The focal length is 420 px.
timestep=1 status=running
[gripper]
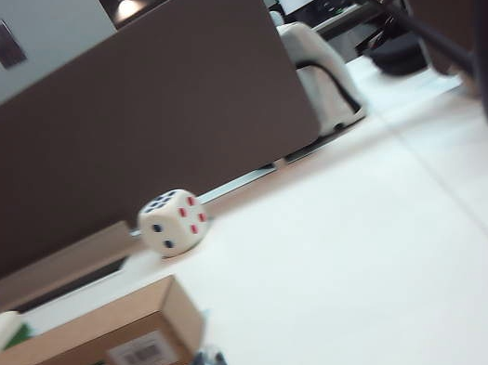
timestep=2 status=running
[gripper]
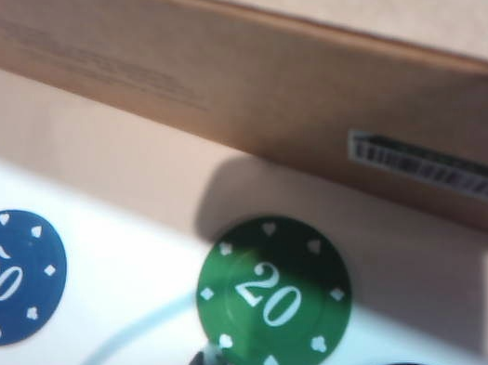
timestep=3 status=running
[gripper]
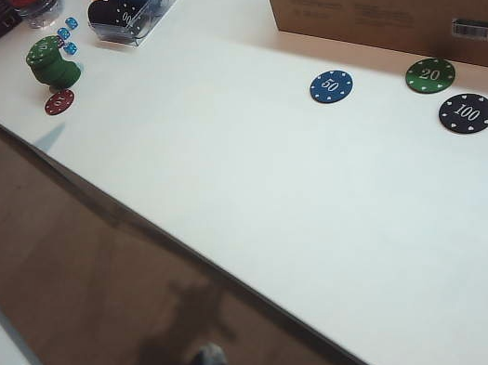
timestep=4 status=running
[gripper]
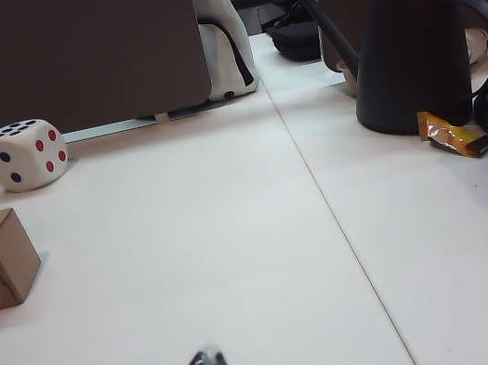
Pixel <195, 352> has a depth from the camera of 292 mm.
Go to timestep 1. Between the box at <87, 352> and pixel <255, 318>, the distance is 169 mm.
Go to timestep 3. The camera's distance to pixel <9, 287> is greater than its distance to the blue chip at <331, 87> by 845 mm.
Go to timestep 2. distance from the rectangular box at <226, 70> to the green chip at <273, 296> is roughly 60 mm
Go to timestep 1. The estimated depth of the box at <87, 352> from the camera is 417 mm.
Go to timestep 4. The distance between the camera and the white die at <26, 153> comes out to 577 mm.
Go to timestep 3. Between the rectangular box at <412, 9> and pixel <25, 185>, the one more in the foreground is the rectangular box at <412, 9>.
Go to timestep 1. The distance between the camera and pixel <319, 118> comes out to 785 mm.
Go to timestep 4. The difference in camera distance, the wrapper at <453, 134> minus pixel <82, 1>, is -182 mm.
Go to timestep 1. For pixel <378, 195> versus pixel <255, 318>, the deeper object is pixel <378, 195>.
